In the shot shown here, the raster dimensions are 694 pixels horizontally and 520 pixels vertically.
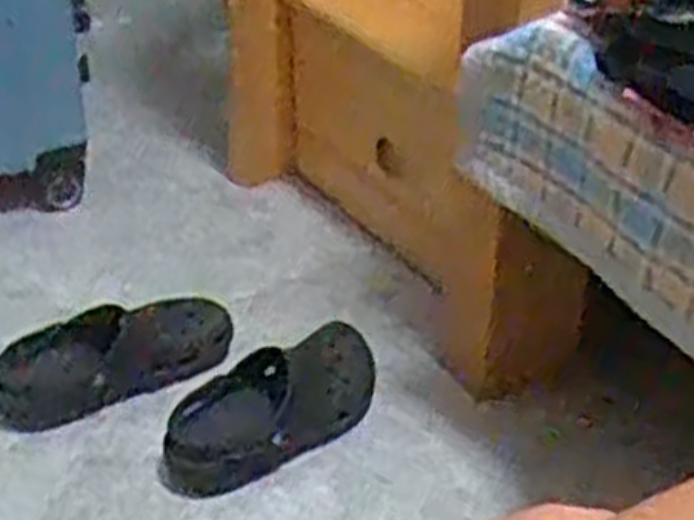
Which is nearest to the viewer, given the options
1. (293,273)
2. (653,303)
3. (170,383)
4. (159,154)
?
(653,303)

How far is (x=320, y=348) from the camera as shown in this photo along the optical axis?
1292 mm

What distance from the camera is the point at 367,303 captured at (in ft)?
4.963

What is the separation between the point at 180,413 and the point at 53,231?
503 mm

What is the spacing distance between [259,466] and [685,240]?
1.724 ft

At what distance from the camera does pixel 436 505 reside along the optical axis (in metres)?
1.208

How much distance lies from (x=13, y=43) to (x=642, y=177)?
0.952 meters

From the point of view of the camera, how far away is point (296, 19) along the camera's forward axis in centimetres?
159.3

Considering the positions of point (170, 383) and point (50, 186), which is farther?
point (50, 186)

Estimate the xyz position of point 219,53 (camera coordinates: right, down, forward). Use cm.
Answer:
(-19.4, -31.5, 178.2)

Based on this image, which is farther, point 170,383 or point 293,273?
point 293,273

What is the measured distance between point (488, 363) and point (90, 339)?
1.481 ft

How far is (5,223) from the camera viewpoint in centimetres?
161.3

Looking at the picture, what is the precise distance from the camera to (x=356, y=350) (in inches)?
52.50

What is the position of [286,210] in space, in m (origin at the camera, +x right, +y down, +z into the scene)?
(-0.083, -0.070, 1.627)

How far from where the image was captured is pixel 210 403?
1224 mm

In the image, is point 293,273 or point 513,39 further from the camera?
point 293,273

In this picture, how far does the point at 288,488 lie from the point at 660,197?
50.1 cm

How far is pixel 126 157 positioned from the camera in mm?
1737

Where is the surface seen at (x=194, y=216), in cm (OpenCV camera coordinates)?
(-20.6, -6.0, 159.3)

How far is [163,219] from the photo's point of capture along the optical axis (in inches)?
63.05

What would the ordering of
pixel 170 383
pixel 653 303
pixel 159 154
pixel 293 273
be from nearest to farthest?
pixel 653 303 → pixel 170 383 → pixel 293 273 → pixel 159 154

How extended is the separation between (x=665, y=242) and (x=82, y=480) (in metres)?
0.657
